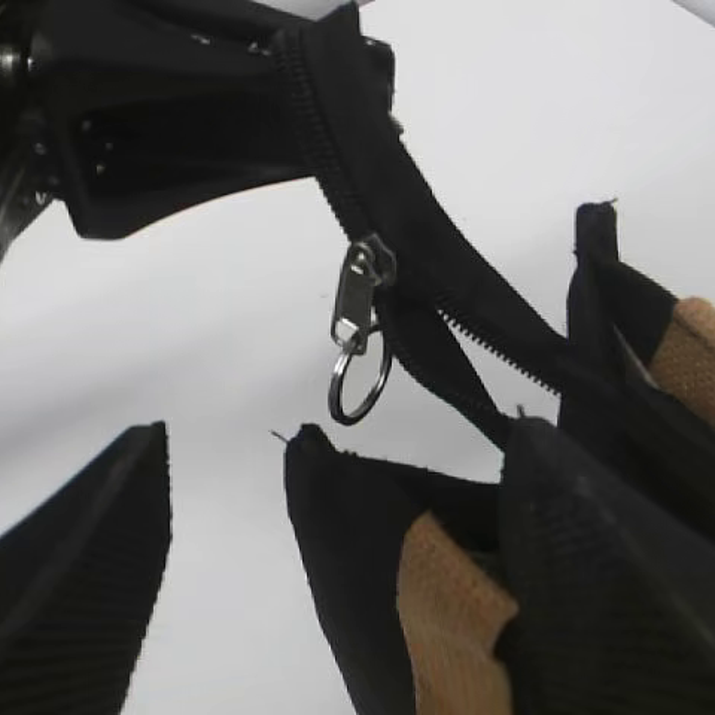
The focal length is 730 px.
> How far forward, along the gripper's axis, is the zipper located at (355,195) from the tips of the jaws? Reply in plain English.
The approach-axis offset between the TCP and the zipper located at (355,195) is 52 millimetres.
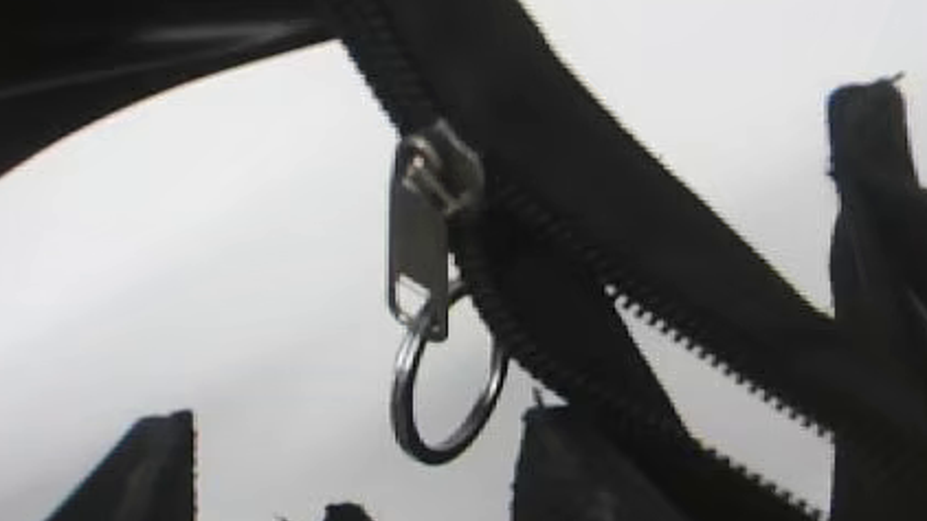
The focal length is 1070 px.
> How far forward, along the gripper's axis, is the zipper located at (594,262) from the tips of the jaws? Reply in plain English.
The approach-axis offset between the TCP and the zipper located at (594,262) is 5 millimetres.
